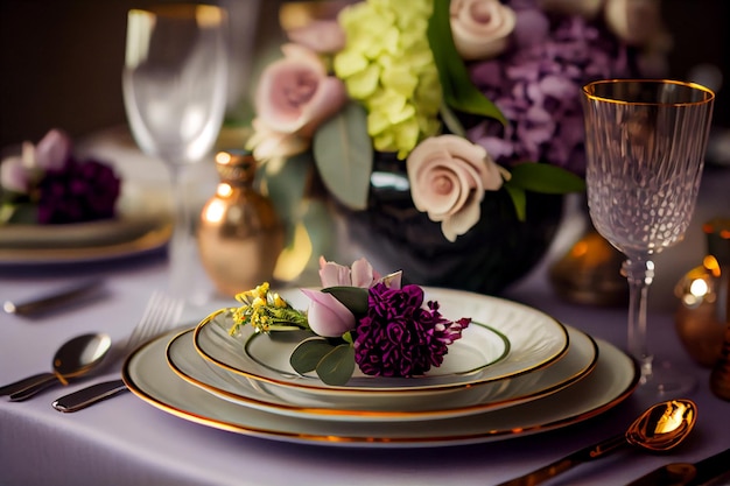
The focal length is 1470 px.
the gold metal vase at (238,229) distance from the charger plate at (388,432) (inches)	14
the clear wine glass at (645,184) distance from the flower arrangement at (356,325) (inches)	8
width of the gold metal vase at (238,229) in scene (inches)	3
the gold metal vase at (238,229) vs the charger plate at (388,432) (larger)	charger plate
the clear wine glass at (645,184) grasp width (inches)	3
